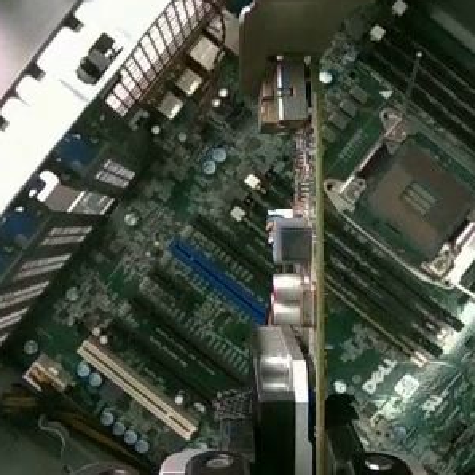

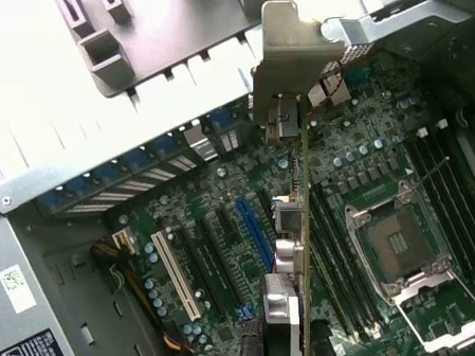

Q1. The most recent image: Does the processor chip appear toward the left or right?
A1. right

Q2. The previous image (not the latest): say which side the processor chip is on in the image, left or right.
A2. right

